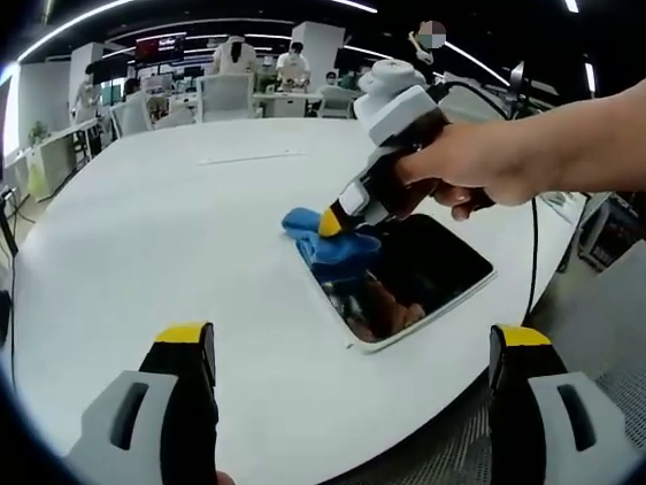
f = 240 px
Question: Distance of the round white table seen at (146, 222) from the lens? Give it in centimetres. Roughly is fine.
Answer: I'd say 32 cm.

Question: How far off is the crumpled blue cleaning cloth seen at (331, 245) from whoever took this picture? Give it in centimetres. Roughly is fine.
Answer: Estimated at 26 cm.

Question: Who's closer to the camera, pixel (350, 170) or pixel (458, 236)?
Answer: The nearer one is pixel (458, 236).

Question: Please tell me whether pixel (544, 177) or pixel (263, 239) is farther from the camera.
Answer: I think pixel (263, 239).

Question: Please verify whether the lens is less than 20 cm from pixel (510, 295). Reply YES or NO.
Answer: NO

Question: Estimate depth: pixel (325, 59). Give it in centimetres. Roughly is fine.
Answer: Looks like 462 cm.

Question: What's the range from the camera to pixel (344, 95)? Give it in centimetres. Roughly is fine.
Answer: Estimated at 283 cm.

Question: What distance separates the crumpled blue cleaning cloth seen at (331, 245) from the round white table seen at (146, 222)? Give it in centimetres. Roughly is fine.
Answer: Around 30 cm.

